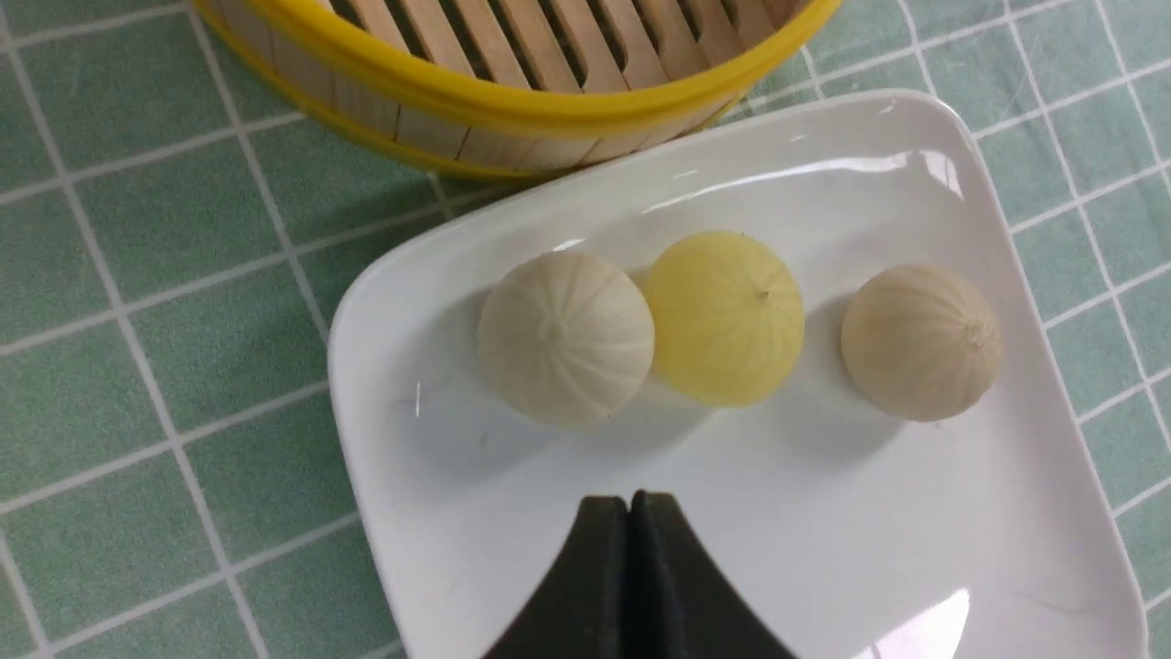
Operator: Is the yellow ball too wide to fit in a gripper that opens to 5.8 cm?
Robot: No.
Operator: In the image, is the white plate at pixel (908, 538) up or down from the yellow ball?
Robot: down
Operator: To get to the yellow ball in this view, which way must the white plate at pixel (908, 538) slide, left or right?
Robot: left
